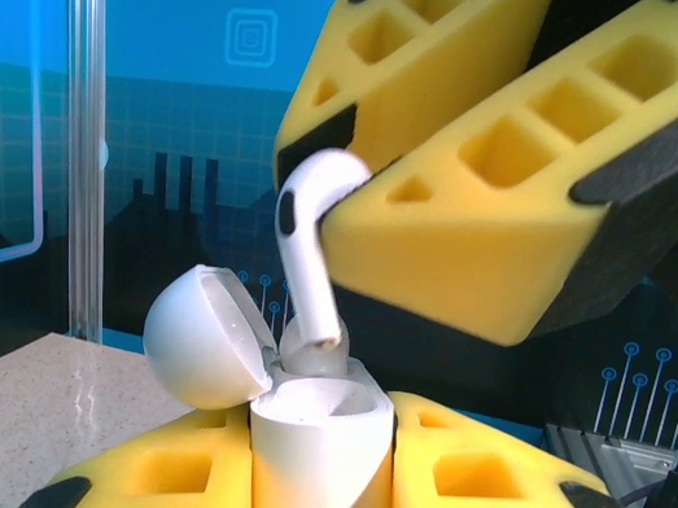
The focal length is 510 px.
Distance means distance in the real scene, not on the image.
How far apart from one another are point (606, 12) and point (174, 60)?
0.716 meters

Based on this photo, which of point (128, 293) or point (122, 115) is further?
point (128, 293)

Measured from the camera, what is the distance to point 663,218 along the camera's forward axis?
0.243 feet

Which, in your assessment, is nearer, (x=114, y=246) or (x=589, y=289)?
(x=589, y=289)

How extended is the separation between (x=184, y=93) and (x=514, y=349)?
586mm

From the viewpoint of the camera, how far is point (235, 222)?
74.7 centimetres

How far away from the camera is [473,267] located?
75 mm

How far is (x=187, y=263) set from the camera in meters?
0.779

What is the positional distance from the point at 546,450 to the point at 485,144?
0.687 m

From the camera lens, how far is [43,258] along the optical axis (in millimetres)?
737

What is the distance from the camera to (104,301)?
83.1 cm

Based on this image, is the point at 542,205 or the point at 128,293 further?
the point at 128,293

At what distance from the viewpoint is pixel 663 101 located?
6.8 cm

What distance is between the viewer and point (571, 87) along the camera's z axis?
0.243 ft

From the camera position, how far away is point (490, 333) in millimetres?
87

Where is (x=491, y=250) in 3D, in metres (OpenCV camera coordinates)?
(0.021, -0.001, 0.071)

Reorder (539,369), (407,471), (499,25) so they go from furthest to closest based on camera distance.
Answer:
(539,369), (499,25), (407,471)

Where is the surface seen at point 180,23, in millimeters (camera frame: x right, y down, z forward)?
(-226, -329, 700)

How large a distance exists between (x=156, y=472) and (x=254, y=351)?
0.021 m

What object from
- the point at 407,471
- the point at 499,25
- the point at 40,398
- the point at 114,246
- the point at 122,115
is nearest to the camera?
the point at 407,471

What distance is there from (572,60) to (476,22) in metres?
0.019

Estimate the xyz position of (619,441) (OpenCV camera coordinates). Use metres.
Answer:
(0.365, 0.244, 0.678)
